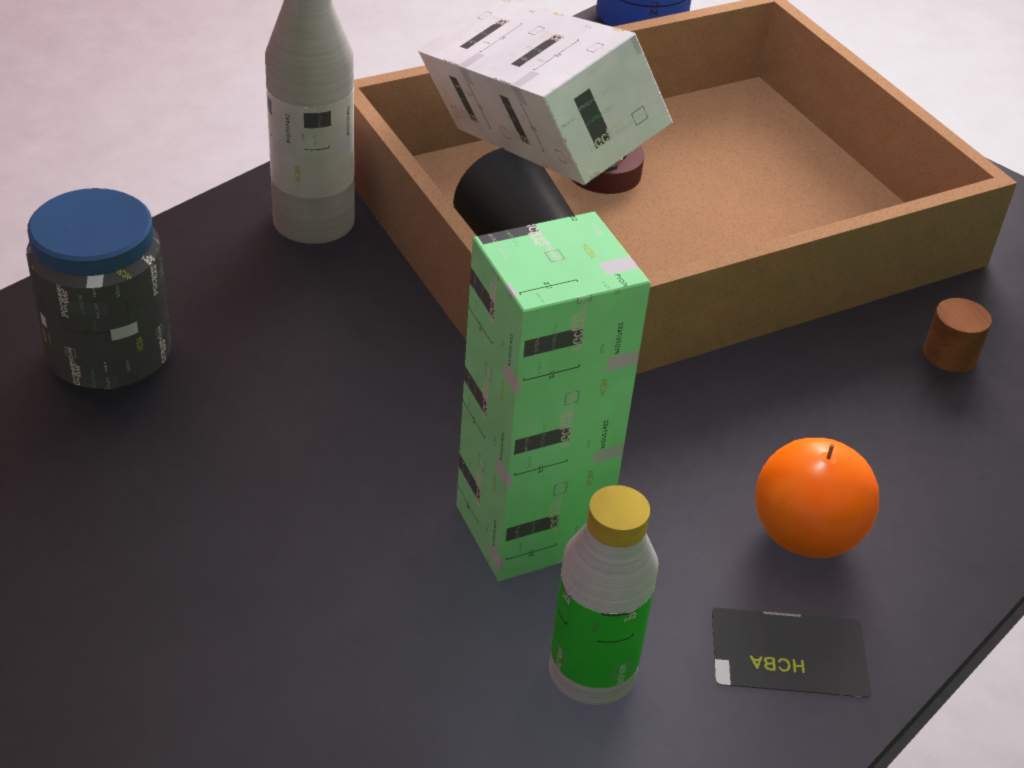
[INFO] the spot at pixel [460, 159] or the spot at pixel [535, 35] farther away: The spot at pixel [460, 159].
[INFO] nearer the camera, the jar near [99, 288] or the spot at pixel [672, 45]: The jar near [99, 288].
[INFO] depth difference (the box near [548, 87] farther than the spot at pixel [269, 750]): 17 centimeters.
